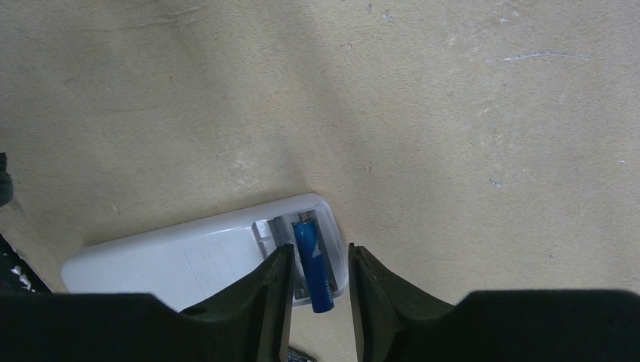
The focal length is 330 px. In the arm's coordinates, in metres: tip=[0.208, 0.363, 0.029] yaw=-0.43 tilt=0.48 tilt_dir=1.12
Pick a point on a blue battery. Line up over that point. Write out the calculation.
Blue battery: pixel (305, 231)
Going straight down, the gripper lands at: (321, 243)
Error right in the picture ≈ -0.007 m
Error up in the picture ≈ 0.008 m
Picture right, in the arm's axes = (cos(yaw), sin(yaw)) = (cos(-0.43), sin(-0.43)) = (0.909, -0.417)
Picture up, in the arm's axes = (-sin(yaw), cos(yaw)) = (0.417, 0.909)
Move = error right × picture right + error up × picture up = -0.007 × (0.909, -0.417) + 0.008 × (0.417, 0.909) = (-0.003, 0.010) m
New position = tip + move = (0.208, 0.363) + (-0.003, 0.010) = (0.205, 0.373) m
Distance to move = √((-0.003)² + 0.010²) = 0.010 m
Lined up before the move (within 0.02 m)? 0.010 < 0.02, so yes
